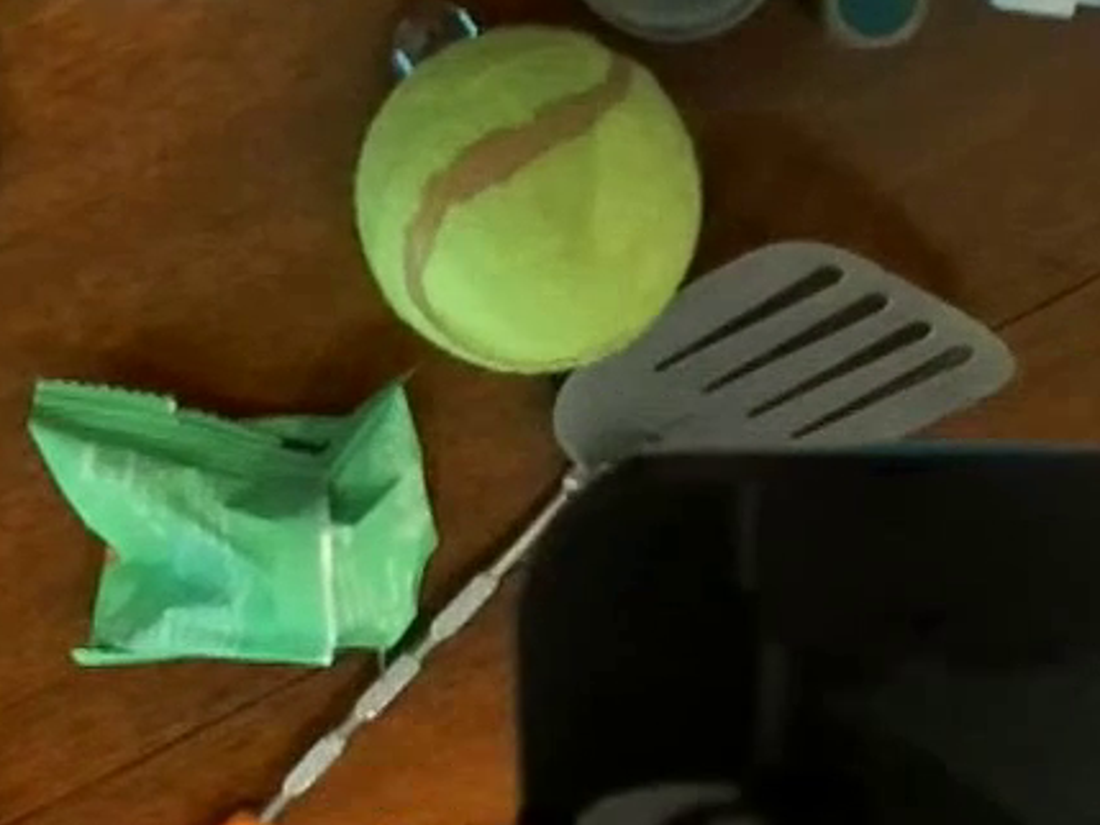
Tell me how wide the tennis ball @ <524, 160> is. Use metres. 0.061 m
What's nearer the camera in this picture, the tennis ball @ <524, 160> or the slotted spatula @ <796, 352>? the tennis ball
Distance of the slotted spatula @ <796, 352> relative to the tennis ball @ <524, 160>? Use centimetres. 7.9 cm
